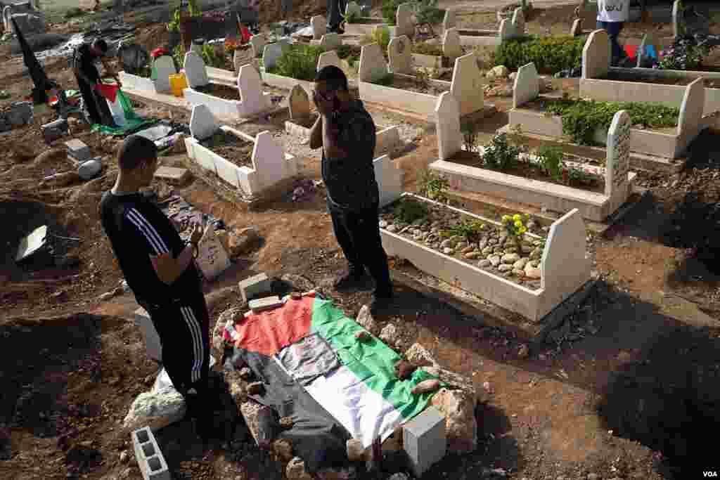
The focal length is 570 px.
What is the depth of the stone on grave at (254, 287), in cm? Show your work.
Edge pixels: (239, 293), (271, 281)
True span ≈ 34.1 cm
Span in the image = √((271 − 239)² + (293 − 281)²) = 34 px
Depth = focal length × true span / span in the image = 570 × 34.1 / 34 = 571.7 cm
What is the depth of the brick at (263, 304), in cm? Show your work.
Edge pixels: (248, 307), (282, 300)
True span ≈ 32.7 cm
Span in the image = √((282 − 248)² + (307 − 300)²) = 35 px
Depth = focal length × true span / span in the image = 570 × 32.7 / 35 = 532.5 cm
